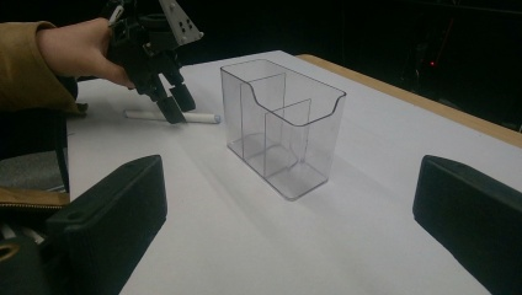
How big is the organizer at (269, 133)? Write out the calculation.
Real size ≈ 12.1 cm
Opposite edges: (263, 177), (286, 68)
Size in pixels = √((286 − 263)² + (177 − 68)²) = 111 px
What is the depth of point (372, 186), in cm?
28.9
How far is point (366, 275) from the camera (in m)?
0.203
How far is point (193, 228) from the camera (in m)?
0.236
